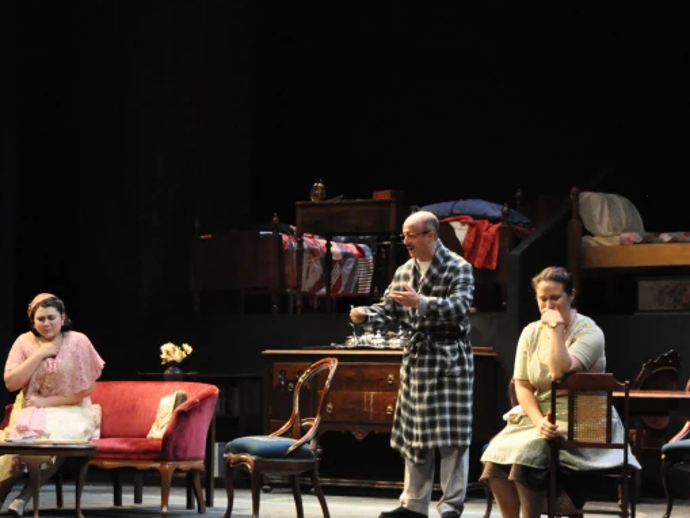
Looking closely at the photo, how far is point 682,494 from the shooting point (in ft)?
31.6

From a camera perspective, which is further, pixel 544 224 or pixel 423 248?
pixel 544 224

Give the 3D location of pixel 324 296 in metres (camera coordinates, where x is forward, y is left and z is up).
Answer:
(11.55, 0.15, -0.27)

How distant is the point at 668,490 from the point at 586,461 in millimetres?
1695

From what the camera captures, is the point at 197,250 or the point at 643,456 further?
the point at 197,250

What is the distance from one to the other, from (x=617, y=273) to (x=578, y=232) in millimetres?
438

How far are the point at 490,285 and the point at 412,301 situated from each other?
378 cm

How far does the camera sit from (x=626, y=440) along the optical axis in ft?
21.4

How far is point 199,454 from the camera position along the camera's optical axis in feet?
27.2

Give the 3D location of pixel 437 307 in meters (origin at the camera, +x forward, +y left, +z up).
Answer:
(7.73, -0.45, -0.23)

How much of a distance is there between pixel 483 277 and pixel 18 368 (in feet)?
12.8

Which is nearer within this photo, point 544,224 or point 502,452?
point 502,452

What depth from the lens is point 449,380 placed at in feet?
26.0

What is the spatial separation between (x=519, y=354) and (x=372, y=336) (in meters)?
3.17

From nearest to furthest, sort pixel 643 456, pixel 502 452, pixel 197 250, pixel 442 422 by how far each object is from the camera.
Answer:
1. pixel 502 452
2. pixel 442 422
3. pixel 643 456
4. pixel 197 250

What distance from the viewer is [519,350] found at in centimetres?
680

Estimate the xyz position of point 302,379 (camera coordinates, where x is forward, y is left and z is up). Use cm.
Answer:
(777, 21, -59)

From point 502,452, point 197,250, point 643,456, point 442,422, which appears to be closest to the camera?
point 502,452

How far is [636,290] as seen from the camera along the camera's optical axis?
429 inches

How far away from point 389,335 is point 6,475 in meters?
2.88

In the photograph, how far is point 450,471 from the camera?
793 cm

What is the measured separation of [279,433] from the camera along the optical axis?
26.2ft

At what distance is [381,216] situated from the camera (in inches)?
449
